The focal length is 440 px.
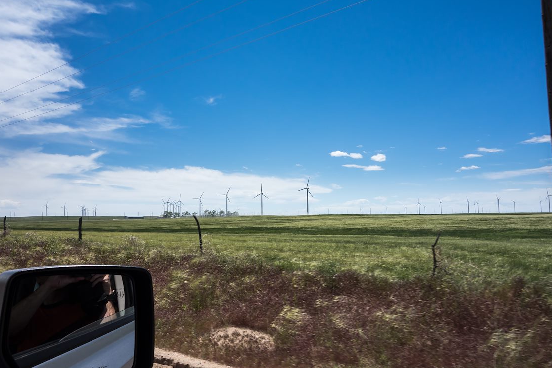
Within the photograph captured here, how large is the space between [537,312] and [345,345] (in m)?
3.35

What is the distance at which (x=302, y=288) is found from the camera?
9.98m

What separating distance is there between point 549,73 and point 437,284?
16.9 ft

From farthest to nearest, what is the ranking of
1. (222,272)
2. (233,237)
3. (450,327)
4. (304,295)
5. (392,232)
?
(392,232) → (233,237) → (222,272) → (304,295) → (450,327)

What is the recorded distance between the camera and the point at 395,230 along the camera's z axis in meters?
46.8

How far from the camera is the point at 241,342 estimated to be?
25.3 feet

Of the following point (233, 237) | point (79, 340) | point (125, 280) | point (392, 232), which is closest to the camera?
point (79, 340)

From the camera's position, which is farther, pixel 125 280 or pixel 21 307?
pixel 125 280

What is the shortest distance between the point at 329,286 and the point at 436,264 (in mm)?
2598

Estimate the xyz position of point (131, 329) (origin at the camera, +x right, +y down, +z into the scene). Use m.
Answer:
(-0.98, 0.99, 2.98)

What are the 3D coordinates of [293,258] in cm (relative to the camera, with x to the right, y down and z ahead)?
(56, 234, 1380)

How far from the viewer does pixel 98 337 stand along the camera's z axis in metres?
2.72

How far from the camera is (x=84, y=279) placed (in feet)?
8.11

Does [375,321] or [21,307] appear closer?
[21,307]

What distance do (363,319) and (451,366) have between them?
1961 millimetres

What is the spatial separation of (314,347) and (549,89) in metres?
7.35

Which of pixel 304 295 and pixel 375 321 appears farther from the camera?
pixel 304 295

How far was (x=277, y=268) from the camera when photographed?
11.4 metres

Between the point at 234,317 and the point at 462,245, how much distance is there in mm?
21540

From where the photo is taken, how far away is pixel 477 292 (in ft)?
27.5

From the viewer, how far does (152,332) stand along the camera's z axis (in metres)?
2.86

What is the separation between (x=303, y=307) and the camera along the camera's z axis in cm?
910

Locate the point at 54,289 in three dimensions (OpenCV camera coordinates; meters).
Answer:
(-1.11, 0.53, 2.20)
